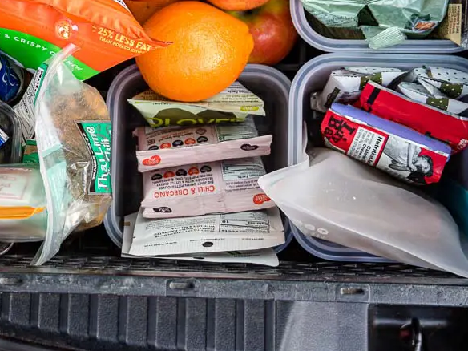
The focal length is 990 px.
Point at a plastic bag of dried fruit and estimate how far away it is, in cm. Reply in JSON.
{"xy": [70, 153], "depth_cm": 77.9}
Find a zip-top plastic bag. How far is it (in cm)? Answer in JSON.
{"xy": [390, 216], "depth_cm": 78.6}
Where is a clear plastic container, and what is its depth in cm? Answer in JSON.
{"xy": [458, 165], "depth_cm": 86.3}
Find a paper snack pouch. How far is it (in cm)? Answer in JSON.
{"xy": [44, 4], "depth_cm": 77.5}
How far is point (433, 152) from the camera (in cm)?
81.2
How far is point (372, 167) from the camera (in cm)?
84.2
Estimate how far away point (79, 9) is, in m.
0.766
